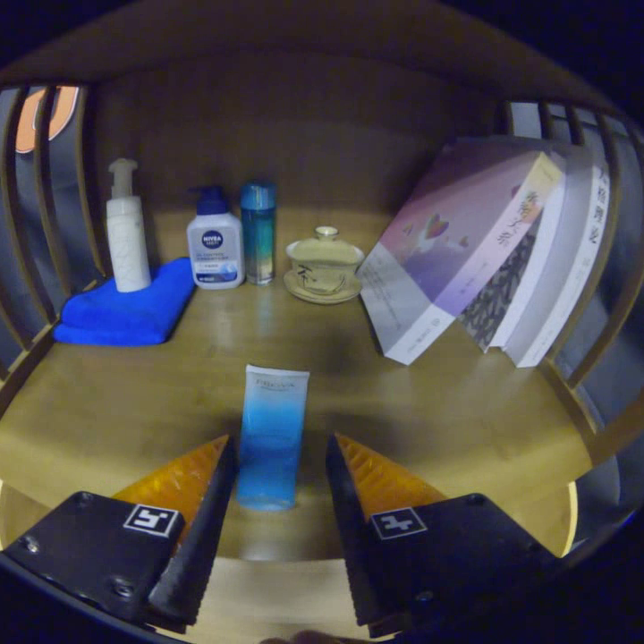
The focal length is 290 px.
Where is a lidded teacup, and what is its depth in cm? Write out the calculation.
Location: (324, 261)
Edge pixels: (289, 262), (357, 268)
Span in the image = sqrt((357 - 289)**2 + (268 - 262)**2) = 68 px
True span ~ 6.9 cm
Depth = focal length * true span / span in the image = 290 * 6.9 / 68 = 29.4 cm
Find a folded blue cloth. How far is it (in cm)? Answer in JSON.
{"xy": [127, 313], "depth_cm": 24.6}
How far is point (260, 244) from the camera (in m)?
0.315
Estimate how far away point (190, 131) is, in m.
0.237
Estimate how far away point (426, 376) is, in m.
0.218
